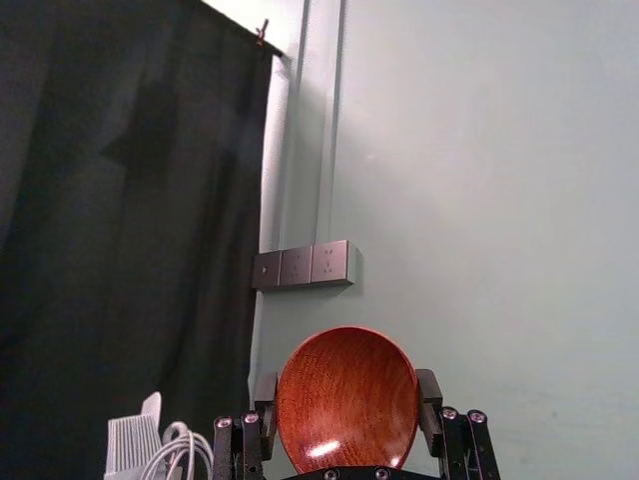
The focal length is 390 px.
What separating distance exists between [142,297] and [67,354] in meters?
0.161

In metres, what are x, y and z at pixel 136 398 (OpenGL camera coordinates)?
(-0.351, -0.303, -0.751)

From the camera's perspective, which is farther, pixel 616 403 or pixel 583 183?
pixel 583 183

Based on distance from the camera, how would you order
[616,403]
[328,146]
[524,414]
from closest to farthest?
[616,403]
[524,414]
[328,146]

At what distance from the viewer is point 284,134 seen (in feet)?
3.599

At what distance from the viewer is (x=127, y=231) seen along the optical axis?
812 mm

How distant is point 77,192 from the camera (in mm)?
764

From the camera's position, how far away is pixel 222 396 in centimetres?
82.4

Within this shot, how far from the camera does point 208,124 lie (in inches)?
39.42

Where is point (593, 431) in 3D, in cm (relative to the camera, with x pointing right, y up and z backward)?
(37.9, -26.2, -53.7)

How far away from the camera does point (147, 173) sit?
86.6 cm

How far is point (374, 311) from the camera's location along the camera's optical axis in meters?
0.767

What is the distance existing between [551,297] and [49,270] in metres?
0.862

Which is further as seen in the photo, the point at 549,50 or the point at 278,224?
the point at 278,224

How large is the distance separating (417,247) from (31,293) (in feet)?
2.315

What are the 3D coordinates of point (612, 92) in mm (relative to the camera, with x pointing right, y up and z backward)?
(490, 248, -650)

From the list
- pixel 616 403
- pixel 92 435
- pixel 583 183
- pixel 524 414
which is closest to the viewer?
pixel 616 403

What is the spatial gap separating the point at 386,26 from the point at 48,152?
0.818 meters

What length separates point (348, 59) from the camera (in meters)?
1.030

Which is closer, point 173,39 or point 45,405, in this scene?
point 45,405

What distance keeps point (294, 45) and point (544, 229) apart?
2.960 ft

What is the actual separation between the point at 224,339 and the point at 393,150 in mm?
556

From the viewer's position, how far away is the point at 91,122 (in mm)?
806
